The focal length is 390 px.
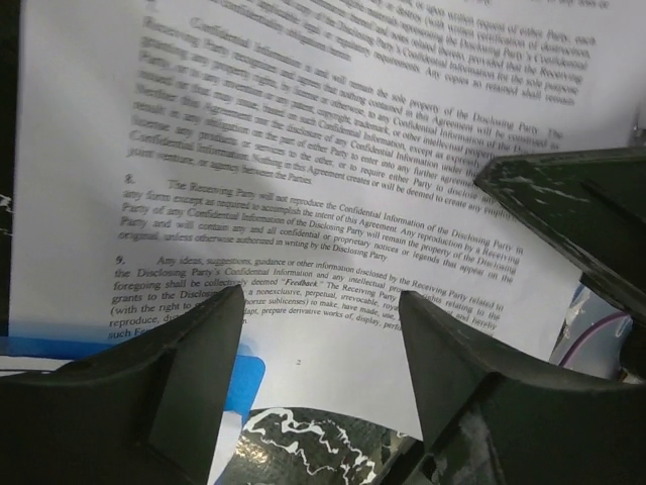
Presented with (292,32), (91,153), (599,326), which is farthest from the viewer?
(599,326)

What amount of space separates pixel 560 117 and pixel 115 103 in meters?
0.175

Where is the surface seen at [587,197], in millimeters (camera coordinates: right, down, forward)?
(94, -17, 139)

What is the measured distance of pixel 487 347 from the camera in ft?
0.293

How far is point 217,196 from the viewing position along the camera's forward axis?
0.135 metres

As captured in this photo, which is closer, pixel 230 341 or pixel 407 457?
pixel 230 341

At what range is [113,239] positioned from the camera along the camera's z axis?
0.391ft

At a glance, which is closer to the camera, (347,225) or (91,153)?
(91,153)

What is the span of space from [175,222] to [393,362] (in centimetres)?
12.8

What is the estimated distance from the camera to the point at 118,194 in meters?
0.116

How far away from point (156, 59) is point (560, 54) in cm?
16.0

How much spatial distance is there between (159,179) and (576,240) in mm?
145

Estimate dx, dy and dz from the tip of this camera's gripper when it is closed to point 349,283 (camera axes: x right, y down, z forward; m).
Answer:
(0.013, -0.002, 0.031)

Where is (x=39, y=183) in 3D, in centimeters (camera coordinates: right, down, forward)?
(-7.6, -1.7, 10.3)

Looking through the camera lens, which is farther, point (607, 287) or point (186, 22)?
point (607, 287)

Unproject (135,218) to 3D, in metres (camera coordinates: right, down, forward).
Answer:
(-0.058, -0.008, 0.121)

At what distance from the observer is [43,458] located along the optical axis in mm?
50

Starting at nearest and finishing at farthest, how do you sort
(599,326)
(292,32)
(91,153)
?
1. (91,153)
2. (292,32)
3. (599,326)

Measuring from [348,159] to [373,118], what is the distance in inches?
0.76

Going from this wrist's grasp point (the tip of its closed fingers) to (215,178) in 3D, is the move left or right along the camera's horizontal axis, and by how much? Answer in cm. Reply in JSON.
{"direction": "left", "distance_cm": 3.5}

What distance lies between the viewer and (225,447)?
0.152 m

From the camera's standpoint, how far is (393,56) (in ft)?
0.505

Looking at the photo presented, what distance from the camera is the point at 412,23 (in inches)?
6.02

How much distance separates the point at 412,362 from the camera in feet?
0.416

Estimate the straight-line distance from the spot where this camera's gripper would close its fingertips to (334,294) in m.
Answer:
0.031

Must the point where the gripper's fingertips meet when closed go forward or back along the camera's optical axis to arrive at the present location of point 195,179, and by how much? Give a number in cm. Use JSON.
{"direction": "back", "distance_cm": 2.1}

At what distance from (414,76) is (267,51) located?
6.4 cm
